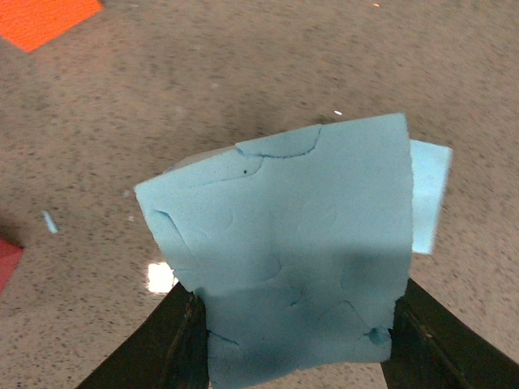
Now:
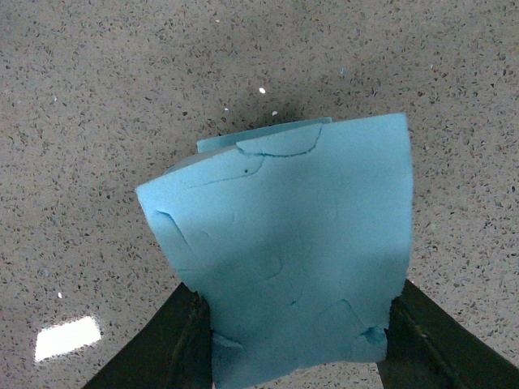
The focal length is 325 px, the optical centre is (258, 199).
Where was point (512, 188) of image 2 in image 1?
out of view
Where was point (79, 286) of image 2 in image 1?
hidden
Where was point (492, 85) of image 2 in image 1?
out of view
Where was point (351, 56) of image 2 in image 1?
[444, 109]
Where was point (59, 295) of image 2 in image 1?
[133, 219]
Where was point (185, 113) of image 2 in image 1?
[303, 103]
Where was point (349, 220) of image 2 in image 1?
moved
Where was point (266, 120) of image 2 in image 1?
hidden
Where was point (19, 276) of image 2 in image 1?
[101, 189]
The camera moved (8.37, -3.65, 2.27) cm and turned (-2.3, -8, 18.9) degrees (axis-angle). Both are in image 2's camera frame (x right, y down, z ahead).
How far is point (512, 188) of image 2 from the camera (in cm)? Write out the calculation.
In image 1: out of view, so can't triangulate
Depth by eye: about 19.2 cm
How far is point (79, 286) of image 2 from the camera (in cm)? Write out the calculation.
In image 1: hidden, so can't triangulate
Depth by eye: about 21.0 cm
